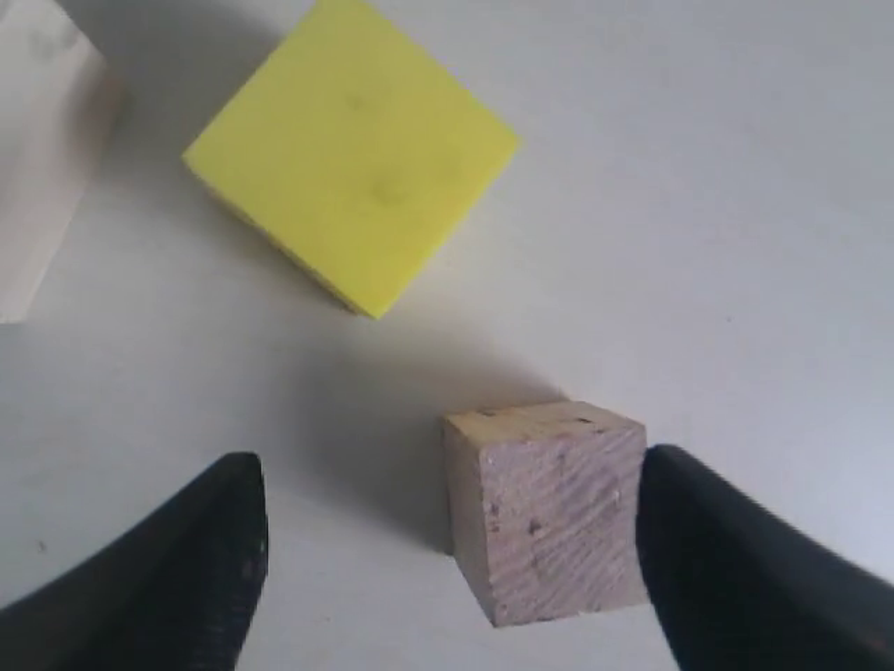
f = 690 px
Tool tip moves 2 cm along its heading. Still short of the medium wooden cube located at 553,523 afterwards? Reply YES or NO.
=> YES
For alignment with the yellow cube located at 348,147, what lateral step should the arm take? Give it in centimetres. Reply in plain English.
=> The sideways correction needed to align the end effector with the yellow cube located at 348,147 is 2.4 cm to the left.
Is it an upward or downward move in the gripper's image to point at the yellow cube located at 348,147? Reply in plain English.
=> To be aimed dead at the yellow cube located at 348,147, I should move in my camera view up.
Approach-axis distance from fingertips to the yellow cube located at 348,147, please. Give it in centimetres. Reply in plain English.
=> The axial distance from the jaws to the yellow cube located at 348,147 is 7.1 cm.
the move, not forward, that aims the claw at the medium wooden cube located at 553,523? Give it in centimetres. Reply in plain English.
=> The sideways and vertical offset from the gripper's axis to the medium wooden cube located at 553,523 is 2.9 cm to the right and 4.6 cm down.
